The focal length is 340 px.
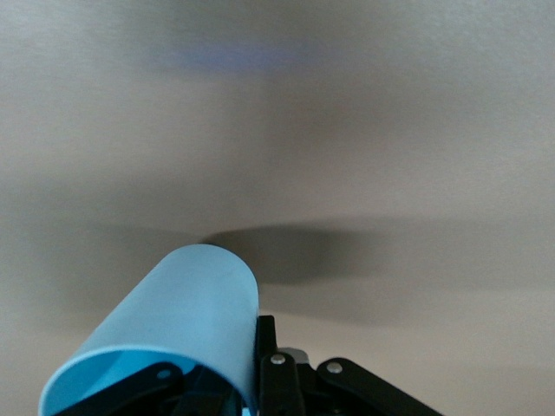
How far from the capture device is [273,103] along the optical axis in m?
0.141

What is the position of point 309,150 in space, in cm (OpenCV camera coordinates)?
(1.3, -2.6, 15.0)

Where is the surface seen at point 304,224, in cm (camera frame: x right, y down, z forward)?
(1.3, 0.7, 17.2)

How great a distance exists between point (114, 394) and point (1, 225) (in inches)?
6.54

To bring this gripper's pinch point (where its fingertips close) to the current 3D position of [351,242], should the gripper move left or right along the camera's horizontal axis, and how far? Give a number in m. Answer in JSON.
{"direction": "right", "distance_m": 0.048}

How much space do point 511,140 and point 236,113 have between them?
114 millimetres

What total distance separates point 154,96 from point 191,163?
0.111 feet

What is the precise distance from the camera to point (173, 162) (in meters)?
0.164

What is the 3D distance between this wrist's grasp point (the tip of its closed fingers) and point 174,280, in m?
0.049

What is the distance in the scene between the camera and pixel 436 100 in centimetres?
13.1

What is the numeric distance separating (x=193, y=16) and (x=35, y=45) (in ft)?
0.244

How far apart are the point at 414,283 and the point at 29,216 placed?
0.737 ft

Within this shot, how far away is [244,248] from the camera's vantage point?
0.186 meters

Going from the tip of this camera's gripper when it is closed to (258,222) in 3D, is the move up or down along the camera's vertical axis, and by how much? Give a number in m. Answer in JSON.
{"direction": "up", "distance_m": 0.053}

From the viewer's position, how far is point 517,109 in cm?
12.8

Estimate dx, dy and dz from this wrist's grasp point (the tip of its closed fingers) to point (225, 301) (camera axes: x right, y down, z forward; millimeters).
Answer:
(-12, -20, -20)

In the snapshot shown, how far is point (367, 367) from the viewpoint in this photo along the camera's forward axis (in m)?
0.226

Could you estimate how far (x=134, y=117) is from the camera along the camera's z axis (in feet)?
0.508

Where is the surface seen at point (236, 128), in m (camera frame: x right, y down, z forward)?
(-0.019, -0.036, 0.150)

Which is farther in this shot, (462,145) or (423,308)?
(423,308)

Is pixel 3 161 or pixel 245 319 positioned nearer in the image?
pixel 245 319

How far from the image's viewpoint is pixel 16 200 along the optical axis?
191 millimetres

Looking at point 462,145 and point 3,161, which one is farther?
point 3,161

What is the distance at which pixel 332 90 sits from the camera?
0.135 meters

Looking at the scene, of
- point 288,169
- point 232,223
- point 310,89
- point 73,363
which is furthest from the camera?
point 232,223

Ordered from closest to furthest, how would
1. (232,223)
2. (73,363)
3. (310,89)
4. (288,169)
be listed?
1. (73,363)
2. (310,89)
3. (288,169)
4. (232,223)

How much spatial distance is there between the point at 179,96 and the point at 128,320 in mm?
94
